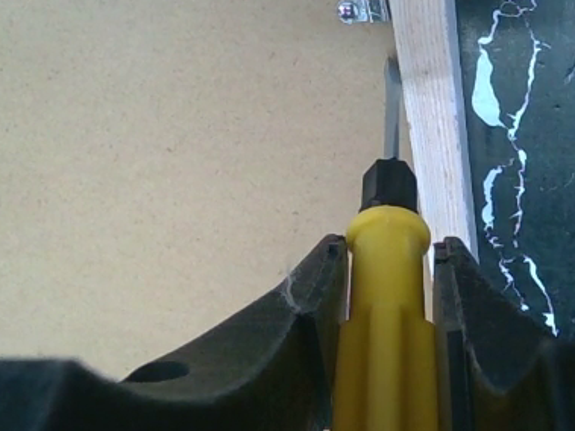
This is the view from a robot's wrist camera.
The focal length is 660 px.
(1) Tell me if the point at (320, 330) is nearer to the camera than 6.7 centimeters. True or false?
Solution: False.
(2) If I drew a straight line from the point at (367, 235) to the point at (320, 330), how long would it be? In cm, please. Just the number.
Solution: 3.9
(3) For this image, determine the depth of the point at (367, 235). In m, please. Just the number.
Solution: 0.143
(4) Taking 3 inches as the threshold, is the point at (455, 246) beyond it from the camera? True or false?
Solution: True.
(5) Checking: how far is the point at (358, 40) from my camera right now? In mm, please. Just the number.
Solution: 195
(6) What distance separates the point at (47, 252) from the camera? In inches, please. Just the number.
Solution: 11.4
